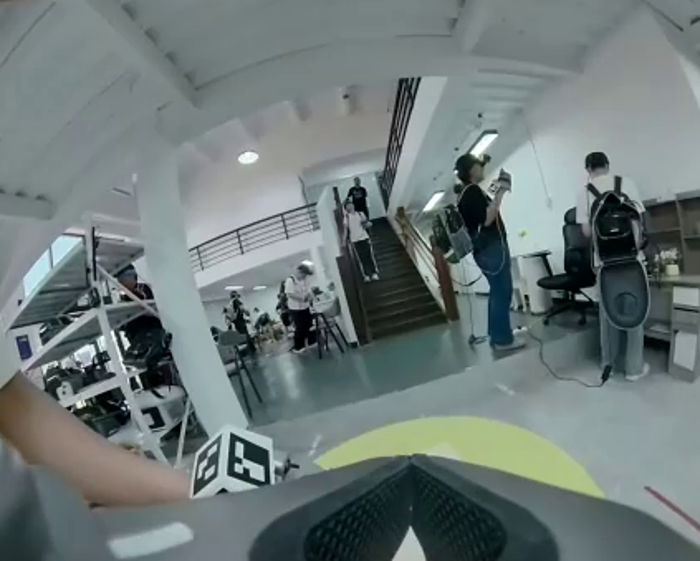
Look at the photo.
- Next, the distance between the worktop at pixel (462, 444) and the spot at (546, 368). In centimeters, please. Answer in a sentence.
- The vector from the worktop at pixel (462, 444) to the spot at (546, 368) has a length of 178.6 centimeters.
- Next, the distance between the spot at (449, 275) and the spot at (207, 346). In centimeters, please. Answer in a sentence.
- The vector from the spot at (449, 275) to the spot at (207, 346) has a length of 291.9 centimeters.
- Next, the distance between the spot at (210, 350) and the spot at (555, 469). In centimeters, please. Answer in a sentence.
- The vector from the spot at (210, 350) to the spot at (555, 469) has a length of 204.1 centimeters.
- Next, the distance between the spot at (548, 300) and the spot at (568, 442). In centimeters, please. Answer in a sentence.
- The vector from the spot at (548, 300) to the spot at (568, 442) has a length of 200.9 centimeters.
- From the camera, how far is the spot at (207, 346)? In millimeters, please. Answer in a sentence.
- From where the picture was taken, the spot at (207, 346) is about 1740 millimeters away.
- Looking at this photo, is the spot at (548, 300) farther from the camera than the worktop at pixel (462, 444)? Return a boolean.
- true
